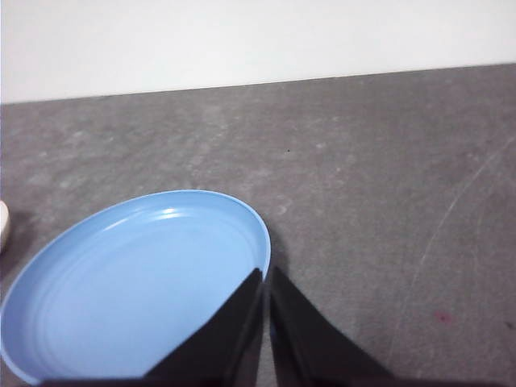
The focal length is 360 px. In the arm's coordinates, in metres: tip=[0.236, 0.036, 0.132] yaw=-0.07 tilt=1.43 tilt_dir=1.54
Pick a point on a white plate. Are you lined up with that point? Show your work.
White plate: pixel (4, 226)
Going straight down, the gripper lands: below the image
Error right in the image ≈ -0.272 m
Error up in the image ≈ 0.198 m
Image right, in the arm's axes = (cos(yaw), sin(yaw)) = (cos(-0.07), sin(-0.07)) = (0.998, -0.070)
Image up, in the arm's axes = (-sin(yaw), cos(yaw)) = (0.070, 0.998)
Move = error right × image right + error up × image up = -0.272 × (0.998, -0.070) + 0.198 × (0.070, 0.998) = (-0.258, 0.217) m
Target = tip + move = (0.236, 0.036) + (-0.258, 0.217) = (-0.022, 0.253) m
Length of the move = √((-0.258)² + 0.217²) = 0.337 m
Lined up (within 0.02 m)? 0.337 ≥ 0.02, so no
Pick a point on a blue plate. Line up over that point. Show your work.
Blue plate: pixel (137, 282)
Going straight down, the gripper lands: below the image
Error right in the image ≈ -0.129 m
Error up in the image ≈ 0.131 m
Image right, in the arm's axes = (cos(yaw), sin(yaw)) = (cos(-0.07), sin(-0.07)) = (0.998, -0.070)
Image up, in the arm's axes = (-sin(yaw), cos(yaw)) = (0.070, 0.998)
Move = error right × image right + error up × image up = -0.129 × (0.998, -0.070) + 0.131 × (0.070, 0.998) = (-0.120, 0.140) m
Target = tip + move = (0.236, 0.036) + (-0.120, 0.140) = (0.116, 0.176) m
Length of the move = √((-0.120)² + 0.140²) = 0.184 m
Lined up before moving (within 0.02 m)? 0.184 ≥ 0.02, so no
